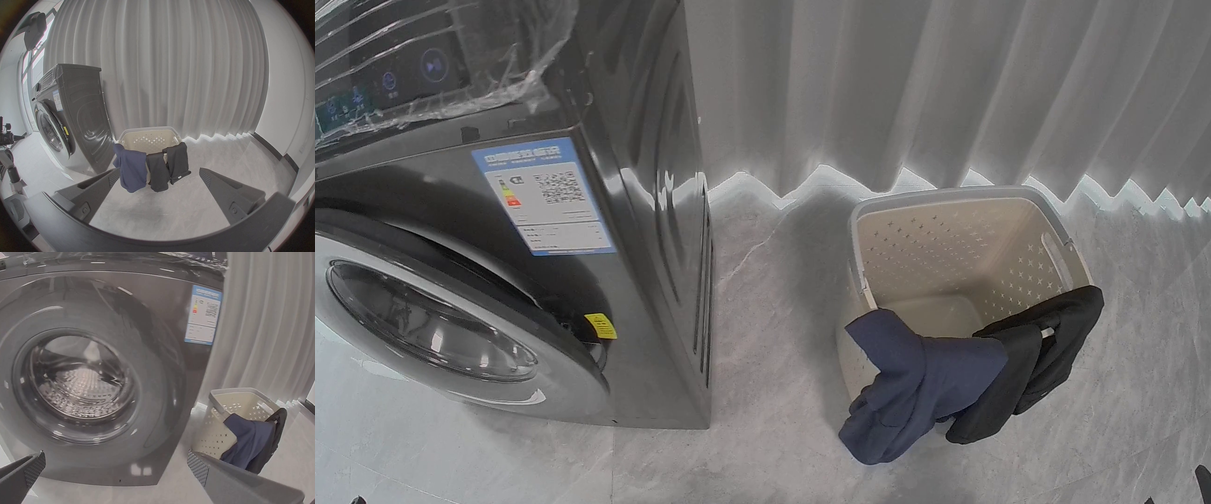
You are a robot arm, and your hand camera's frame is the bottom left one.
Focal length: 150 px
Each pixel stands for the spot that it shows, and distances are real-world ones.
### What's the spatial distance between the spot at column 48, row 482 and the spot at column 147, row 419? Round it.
53 cm

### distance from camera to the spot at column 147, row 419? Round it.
38 cm

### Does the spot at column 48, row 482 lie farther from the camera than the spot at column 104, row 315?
yes

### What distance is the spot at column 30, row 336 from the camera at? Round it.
22 cm

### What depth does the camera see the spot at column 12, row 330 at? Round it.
20 cm

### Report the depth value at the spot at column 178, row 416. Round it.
40 cm

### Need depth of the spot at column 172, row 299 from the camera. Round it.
26 cm

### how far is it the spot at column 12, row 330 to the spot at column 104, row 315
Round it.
19 cm

